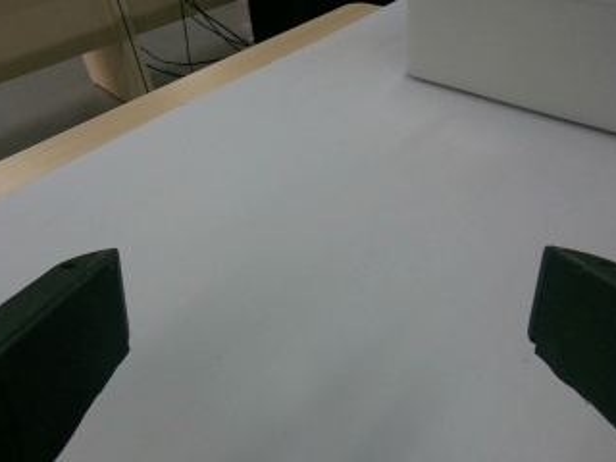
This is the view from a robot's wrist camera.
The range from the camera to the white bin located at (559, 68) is 32.6 centimetres.
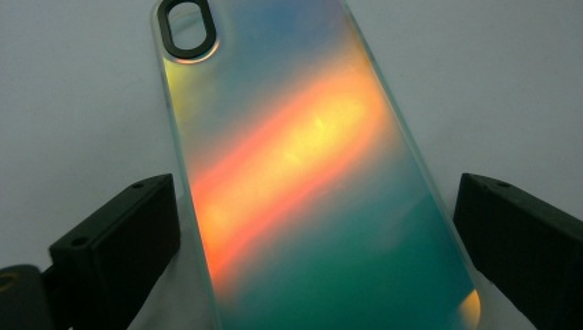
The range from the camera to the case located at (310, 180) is 9.9 centimetres.
